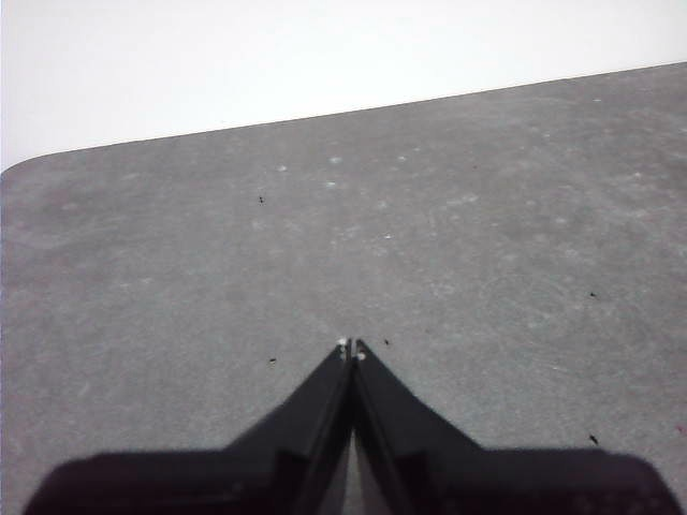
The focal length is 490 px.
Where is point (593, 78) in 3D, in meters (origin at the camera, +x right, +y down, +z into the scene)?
(0.393, -0.292, 0.797)

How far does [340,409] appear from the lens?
0.106 m

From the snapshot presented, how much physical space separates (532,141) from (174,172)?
43.7 cm

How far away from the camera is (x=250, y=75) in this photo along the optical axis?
703 millimetres

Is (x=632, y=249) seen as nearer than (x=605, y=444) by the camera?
No

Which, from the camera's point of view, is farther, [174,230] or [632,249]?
[174,230]

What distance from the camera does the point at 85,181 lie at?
598mm

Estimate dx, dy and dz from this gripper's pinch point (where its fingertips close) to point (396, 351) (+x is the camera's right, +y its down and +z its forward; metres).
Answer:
(0.028, 0.031, 0.170)

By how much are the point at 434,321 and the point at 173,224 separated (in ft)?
0.937

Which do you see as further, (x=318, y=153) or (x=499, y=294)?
(x=318, y=153)

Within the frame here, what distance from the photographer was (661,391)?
260 millimetres

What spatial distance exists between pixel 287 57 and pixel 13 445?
1.941 feet

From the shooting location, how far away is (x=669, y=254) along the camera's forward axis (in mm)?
364

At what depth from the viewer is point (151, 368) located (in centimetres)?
30.8

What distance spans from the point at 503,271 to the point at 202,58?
1.745 ft

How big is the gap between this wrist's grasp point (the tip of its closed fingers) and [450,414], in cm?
14.8

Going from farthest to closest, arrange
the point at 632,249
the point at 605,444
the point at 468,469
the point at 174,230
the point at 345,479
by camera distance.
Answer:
the point at 174,230
the point at 632,249
the point at 605,444
the point at 345,479
the point at 468,469

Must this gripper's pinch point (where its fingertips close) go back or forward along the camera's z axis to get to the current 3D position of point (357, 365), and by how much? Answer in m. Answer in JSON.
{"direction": "back", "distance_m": 0.020}

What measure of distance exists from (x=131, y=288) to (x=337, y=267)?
0.164 meters

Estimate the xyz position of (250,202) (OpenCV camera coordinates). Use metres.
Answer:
(-0.105, -0.058, 0.507)

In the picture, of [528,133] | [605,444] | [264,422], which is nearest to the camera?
[264,422]

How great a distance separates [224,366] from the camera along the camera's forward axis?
304 millimetres

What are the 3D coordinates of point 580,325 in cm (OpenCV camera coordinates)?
(14.4, 4.3, 30.8)

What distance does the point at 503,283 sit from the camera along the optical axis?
1.153 feet

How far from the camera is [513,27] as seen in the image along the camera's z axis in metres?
0.750

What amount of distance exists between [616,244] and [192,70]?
22.84 inches

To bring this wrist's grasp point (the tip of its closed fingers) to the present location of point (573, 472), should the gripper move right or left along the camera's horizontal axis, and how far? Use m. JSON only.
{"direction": "right", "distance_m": 0.025}
